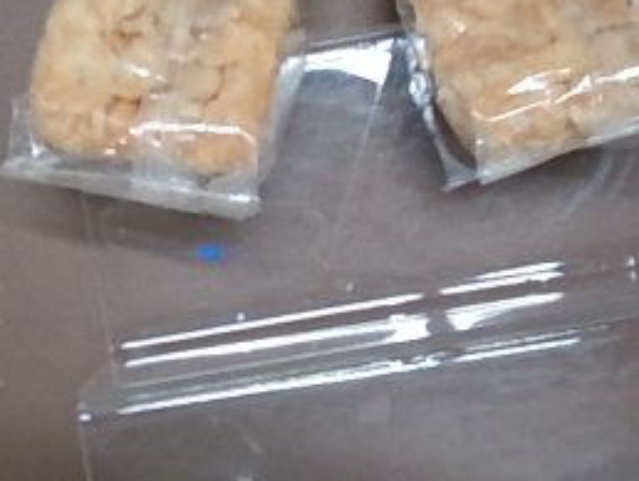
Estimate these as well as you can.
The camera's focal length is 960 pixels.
range to the point at <412, 102>	29 cm
the point at <595, 60> depth (from camera)	25 cm
distance camera to the point at <444, 397>	29 cm
3D distance between the point at <499, 28> and the point at <412, 102>	4 cm
the point at <65, 355> distance from viewpoint	28 cm
distance camera to the point at <90, 425>	28 cm
the point at <444, 397> distance from the point at <90, 425>	11 cm
